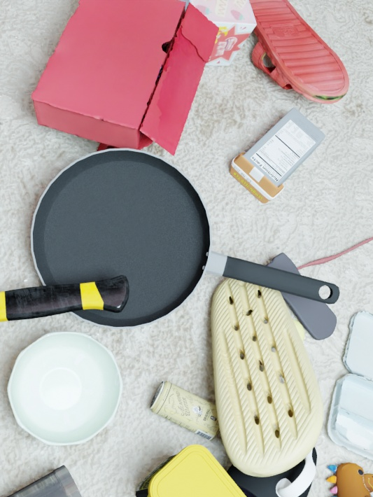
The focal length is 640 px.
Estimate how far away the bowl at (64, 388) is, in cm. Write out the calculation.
Edge pixels: (6, 388), (122, 388)
Real size ≈ 12.3 cm
Size in the image = 122 - 6 = 116 px
Depth = focal length · real size / size in the image = 640 · 12.3 / 116 = 67.9 cm
